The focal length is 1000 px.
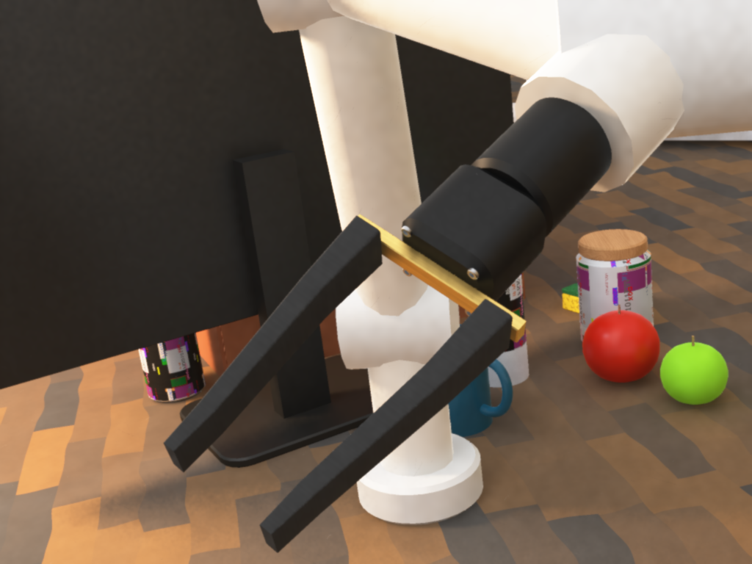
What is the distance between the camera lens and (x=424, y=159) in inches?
42.39

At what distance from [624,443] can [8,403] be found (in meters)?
0.717

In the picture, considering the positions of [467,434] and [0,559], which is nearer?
[0,559]

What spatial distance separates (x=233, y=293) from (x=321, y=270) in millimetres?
610

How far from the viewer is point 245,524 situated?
0.864m

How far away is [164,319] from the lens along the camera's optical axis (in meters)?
0.972

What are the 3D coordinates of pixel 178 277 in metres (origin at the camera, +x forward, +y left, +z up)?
(0.970, 0.192, 0.004)

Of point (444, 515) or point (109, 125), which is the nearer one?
point (444, 515)

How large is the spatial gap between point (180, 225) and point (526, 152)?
59.4cm

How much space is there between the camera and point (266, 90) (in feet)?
3.187

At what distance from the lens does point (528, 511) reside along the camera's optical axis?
83.0 centimetres

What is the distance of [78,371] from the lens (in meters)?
1.258

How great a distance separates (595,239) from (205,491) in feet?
1.655

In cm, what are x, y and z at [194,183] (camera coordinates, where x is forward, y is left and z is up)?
(95.7, 17.4, 9.5)

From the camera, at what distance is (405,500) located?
821mm

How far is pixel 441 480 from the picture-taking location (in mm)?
826

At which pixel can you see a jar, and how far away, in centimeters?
(613, 275), 107.6 centimeters

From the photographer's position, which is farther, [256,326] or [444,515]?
[256,326]
